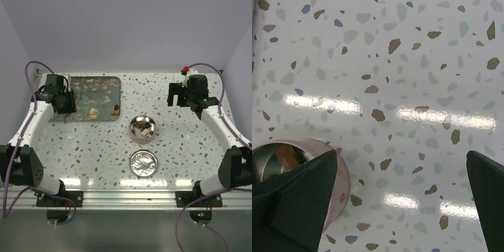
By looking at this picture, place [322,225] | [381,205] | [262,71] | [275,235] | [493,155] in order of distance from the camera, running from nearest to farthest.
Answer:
[275,235]
[322,225]
[493,155]
[381,205]
[262,71]

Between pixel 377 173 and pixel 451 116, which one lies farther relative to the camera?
pixel 377 173

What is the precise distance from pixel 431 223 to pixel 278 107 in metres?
0.283

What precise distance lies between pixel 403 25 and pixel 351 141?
182 mm

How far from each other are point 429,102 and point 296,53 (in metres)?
0.214

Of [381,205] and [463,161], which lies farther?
[381,205]

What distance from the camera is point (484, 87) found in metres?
0.293

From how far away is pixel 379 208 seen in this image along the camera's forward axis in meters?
0.320

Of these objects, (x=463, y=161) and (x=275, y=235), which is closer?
(x=275, y=235)

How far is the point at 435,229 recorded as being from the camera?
30.1cm

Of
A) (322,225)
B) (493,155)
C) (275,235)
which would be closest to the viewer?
(275,235)

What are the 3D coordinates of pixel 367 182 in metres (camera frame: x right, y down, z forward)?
(-0.015, 0.081, 0.325)

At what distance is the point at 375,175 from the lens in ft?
1.058

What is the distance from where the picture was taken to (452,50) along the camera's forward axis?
0.996 ft

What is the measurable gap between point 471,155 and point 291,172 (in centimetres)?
10.2

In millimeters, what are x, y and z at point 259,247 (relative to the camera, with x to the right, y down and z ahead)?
(-37, 38, 74)

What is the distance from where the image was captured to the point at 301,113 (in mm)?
350

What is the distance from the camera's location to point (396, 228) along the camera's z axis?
12.33 inches

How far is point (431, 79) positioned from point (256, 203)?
0.906ft

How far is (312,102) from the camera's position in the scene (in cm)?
34.7

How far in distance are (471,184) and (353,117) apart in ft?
0.735

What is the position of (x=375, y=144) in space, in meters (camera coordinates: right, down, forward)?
(-0.003, 0.026, 0.324)

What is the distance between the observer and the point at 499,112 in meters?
0.287
